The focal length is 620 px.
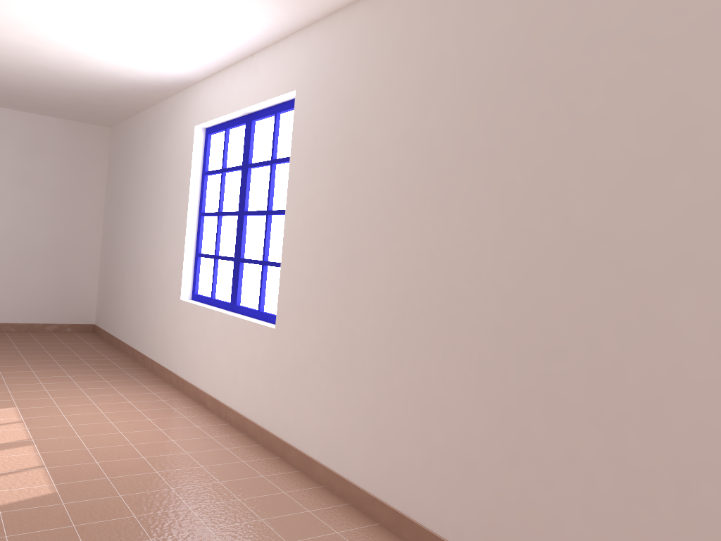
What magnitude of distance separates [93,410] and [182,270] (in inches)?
54.8

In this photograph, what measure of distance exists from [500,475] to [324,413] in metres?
1.20

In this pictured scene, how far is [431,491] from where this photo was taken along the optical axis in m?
2.55

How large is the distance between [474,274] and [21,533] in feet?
6.61

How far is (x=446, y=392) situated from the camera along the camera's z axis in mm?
2509

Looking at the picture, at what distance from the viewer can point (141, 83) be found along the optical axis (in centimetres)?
532

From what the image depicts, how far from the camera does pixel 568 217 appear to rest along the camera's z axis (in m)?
2.08

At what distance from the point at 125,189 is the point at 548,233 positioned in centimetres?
573

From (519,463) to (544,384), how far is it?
0.30m

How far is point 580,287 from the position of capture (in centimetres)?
203

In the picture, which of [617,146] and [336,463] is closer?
[617,146]

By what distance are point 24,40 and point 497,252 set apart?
3.87m

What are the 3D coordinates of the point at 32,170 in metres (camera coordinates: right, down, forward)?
(-3.75, -1.14, 7.13)

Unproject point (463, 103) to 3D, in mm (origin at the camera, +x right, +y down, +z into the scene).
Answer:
(418, -675, 2532)

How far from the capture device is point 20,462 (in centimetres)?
314

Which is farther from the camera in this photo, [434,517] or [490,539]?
[434,517]

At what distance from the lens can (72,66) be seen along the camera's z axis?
16.3ft

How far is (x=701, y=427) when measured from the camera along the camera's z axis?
169 cm

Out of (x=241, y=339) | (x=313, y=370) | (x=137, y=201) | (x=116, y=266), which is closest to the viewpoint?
(x=313, y=370)

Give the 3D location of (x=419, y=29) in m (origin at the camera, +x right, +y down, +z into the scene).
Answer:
(0.26, -1.08, 2.80)

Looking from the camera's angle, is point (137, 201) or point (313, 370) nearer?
point (313, 370)

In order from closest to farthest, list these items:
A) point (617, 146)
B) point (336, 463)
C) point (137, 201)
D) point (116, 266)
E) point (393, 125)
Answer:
point (617, 146) < point (393, 125) < point (336, 463) < point (137, 201) < point (116, 266)

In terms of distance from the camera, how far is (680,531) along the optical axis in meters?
1.72
